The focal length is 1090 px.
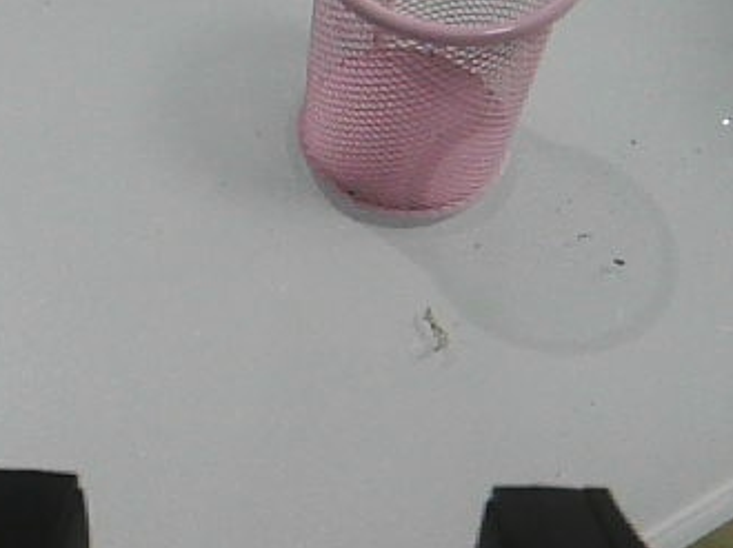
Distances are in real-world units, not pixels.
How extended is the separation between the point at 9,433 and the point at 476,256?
174 millimetres

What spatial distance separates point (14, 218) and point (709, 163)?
26.4 cm

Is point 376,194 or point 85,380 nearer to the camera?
point 85,380

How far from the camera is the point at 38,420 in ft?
1.138

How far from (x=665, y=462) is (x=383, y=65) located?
0.158 metres

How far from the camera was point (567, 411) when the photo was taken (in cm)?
37.0

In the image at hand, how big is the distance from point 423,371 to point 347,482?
0.048 m

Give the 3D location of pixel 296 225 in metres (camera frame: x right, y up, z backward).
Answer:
(-0.026, 0.018, -0.398)

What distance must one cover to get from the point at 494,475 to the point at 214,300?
0.368ft

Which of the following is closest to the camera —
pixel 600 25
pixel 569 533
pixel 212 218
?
pixel 569 533

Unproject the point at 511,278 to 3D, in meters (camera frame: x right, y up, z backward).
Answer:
(0.052, -0.002, -0.395)

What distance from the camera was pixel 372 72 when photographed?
344 mm

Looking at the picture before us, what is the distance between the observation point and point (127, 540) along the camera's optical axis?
1.082 feet

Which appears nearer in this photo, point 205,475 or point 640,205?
point 205,475

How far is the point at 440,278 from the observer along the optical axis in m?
0.392

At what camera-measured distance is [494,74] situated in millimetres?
342

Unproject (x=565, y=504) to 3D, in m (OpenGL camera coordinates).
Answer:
(0.020, -0.023, -0.111)

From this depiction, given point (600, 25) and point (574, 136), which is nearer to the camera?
point (574, 136)

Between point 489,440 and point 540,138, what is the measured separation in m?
0.131

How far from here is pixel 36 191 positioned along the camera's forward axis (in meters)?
0.394

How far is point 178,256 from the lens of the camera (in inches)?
15.19

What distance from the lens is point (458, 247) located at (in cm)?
40.0

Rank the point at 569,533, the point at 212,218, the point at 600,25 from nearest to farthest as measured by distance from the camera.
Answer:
the point at 569,533 → the point at 212,218 → the point at 600,25
